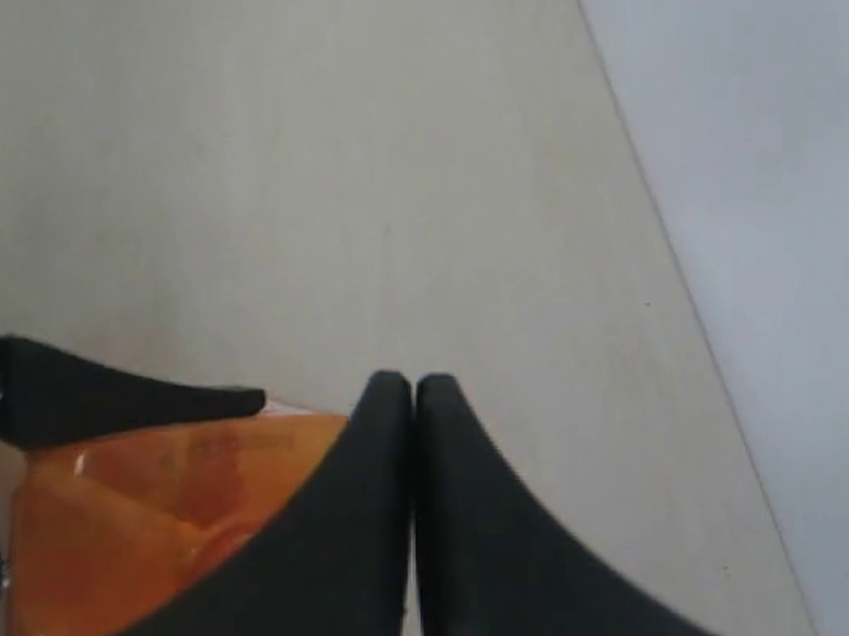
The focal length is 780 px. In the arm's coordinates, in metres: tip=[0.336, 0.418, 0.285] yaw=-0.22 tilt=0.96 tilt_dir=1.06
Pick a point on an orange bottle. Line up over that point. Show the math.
Orange bottle: at (169, 509)
Going straight down, the gripper lands at: (174, 590)
Gap right in the image ≈ -0.027 m
Gap up in the image ≈ -0.002 m
Image right, in the arm's axes = (cos(yaw), sin(yaw)) = (cos(-0.22), sin(-0.22)) = (0.976, -0.218)
Image up, in the arm's axes = (-sin(yaw), cos(yaw)) = (0.218, 0.976)
Move = gap right · image right + gap up · image up = -0.027 · (0.976, -0.218) + (-0.002) · (0.218, 0.976) = (-0.027, 0.004) m
New position = tip + move = (0.336, 0.418) + (-0.027, 0.004) = (0.309, 0.422) m
Distance to move = √((-0.027)² + 0.004²) = 0.027 m
Lined up before moving (within 0.02 m)? 0.027 ≥ 0.02, so no
